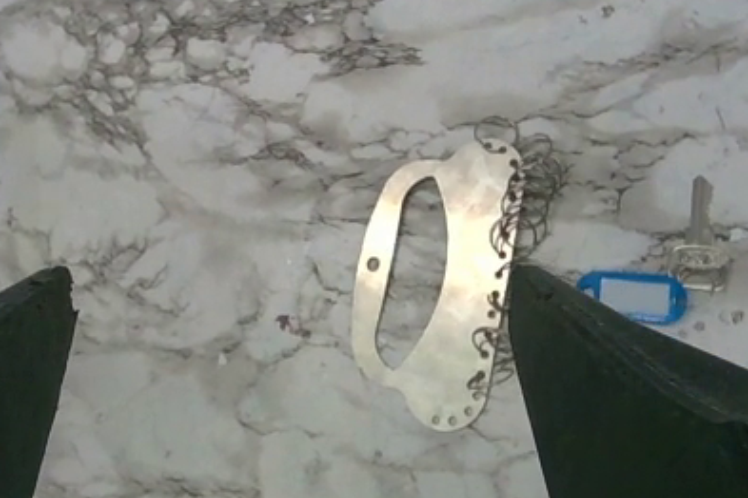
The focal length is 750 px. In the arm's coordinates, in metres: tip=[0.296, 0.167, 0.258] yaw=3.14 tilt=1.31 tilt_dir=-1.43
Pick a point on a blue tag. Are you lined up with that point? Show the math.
Blue tag: pixel (634, 293)
Going straight down, the gripper lands at: (551, 409)
Error right in the image ≈ 0.046 m
Error up in the image ≈ 0.048 m
Image right, in the arm's axes = (cos(yaw), sin(yaw)) = (cos(3.14), sin(3.14)) = (-1.000, 0.002)
Image up, in the arm's axes = (-sin(yaw), cos(yaw)) = (-0.002, -1.000)
Move = error right × image right + error up × image up = 0.046 × (-1.000, 0.002) + 0.048 × (-0.002, -1.000) = (-0.046, -0.048) m
New position = tip + move = (0.296, 0.167) + (-0.046, -0.048) = (0.250, 0.119) m
Distance to move = √((-0.046)² + (-0.048)²) = 0.066 m
Lined up (within 0.02 m)? 0.066 ≥ 0.02, so no
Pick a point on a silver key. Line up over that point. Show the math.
Silver key: pixel (697, 219)
Going straight down, the gripper lands at: (551, 409)
Error right in the image ≈ 0.078 m
Error up in the image ≈ 0.079 m
Image right, in the arm's axes = (cos(yaw), sin(yaw)) = (cos(3.14), sin(3.14)) = (-1.000, 0.002)
Image up, in the arm's axes = (-sin(yaw), cos(yaw)) = (-0.002, -1.000)
Move = error right × image right + error up × image up = 0.078 × (-1.000, 0.002) + 0.079 × (-0.002, -1.000) = (-0.078, -0.079) m
New position = tip + move = (0.296, 0.167) + (-0.078, -0.079) = (0.218, 0.088) m
Distance to move = √((-0.078)² + (-0.079)²) = 0.111 m
Lined up to begin with (within 0.02 m)? 0.111 ≥ 0.02, so no
